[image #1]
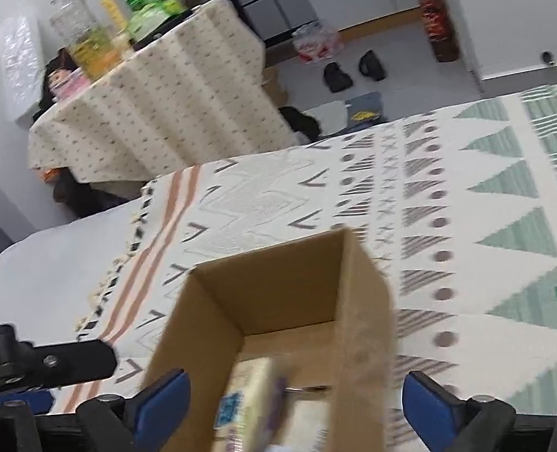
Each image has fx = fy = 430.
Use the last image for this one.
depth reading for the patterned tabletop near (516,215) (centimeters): 37
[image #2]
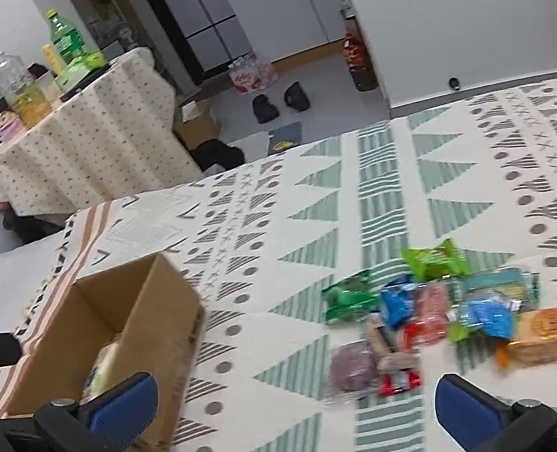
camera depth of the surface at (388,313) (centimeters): 36
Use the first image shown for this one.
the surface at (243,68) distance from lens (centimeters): 91
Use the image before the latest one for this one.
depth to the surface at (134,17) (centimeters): 83
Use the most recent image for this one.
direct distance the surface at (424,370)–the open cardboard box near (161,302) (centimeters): 26
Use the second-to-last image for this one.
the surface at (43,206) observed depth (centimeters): 156
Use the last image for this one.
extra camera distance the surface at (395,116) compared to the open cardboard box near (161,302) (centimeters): 119
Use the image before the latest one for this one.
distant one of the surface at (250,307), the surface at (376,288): surface at (250,307)
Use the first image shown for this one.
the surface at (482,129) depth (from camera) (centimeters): 50
